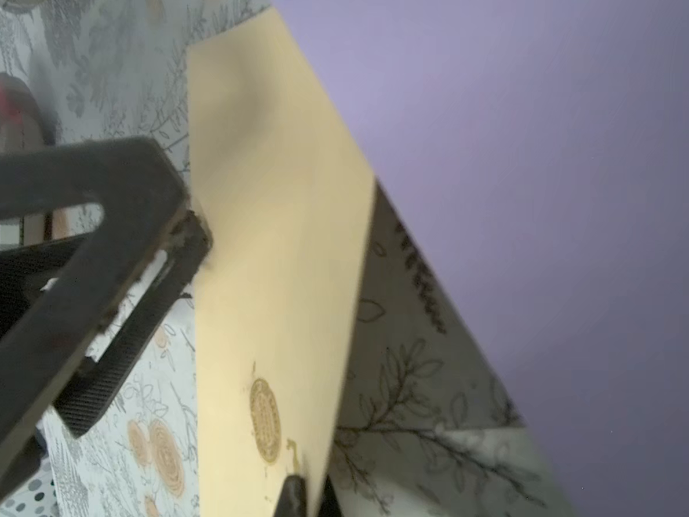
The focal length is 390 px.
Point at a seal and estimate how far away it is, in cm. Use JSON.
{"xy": [264, 419], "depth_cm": 13.4}
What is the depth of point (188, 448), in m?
0.187
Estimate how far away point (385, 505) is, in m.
0.103
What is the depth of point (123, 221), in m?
0.074
